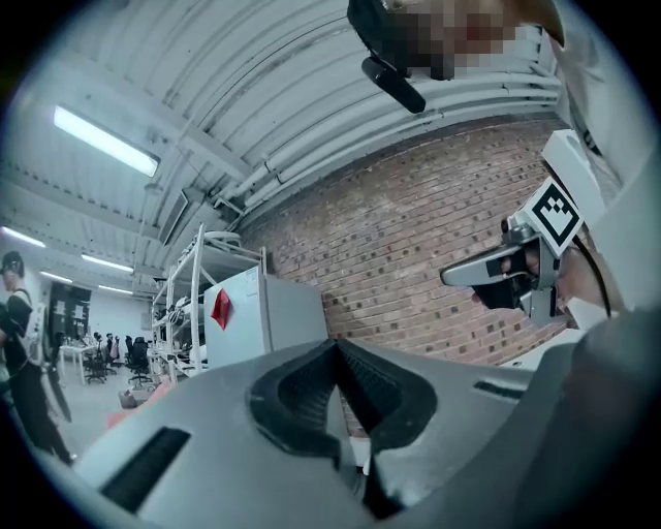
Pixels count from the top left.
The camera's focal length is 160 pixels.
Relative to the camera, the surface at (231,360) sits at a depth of 56.2 centimetres.
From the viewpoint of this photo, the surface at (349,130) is 112.0 centimetres away.
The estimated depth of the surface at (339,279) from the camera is 111.1 centimetres.
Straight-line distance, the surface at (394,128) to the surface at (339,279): 132.1 centimetres.
